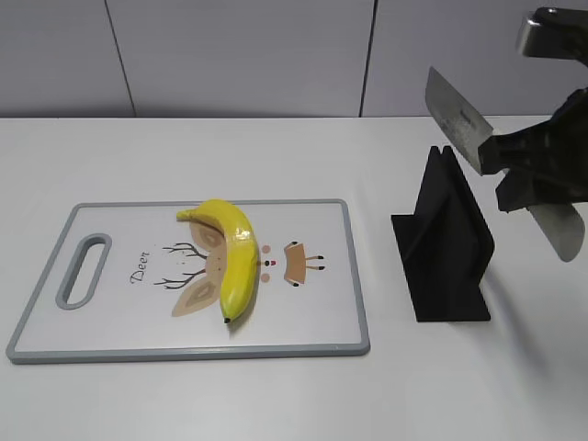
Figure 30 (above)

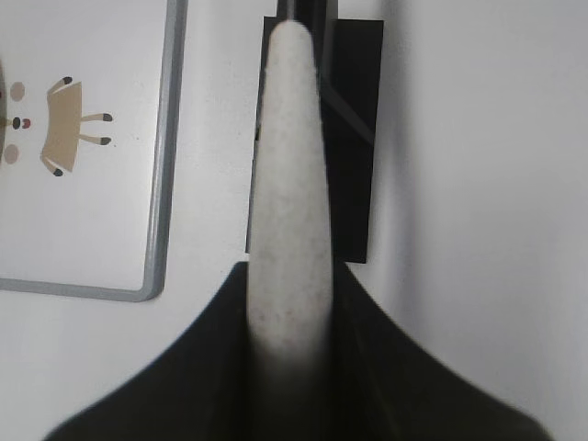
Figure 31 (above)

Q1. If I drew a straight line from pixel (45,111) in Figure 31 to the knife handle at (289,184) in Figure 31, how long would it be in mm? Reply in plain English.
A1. The 3D distance between pixel (45,111) in Figure 31 and the knife handle at (289,184) in Figure 31 comes to 275mm.

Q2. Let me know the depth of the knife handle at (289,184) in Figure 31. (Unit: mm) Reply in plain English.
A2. The knife handle at (289,184) in Figure 31 appears at a camera distance of 100mm.

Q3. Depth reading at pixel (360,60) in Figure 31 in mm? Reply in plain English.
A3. Pixel (360,60) in Figure 31 appears at a camera distance of 291mm.

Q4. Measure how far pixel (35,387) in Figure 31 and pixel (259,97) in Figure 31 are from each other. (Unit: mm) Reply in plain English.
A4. Measured point to point, pixel (35,387) in Figure 31 and pixel (259,97) in Figure 31 are 249mm apart.

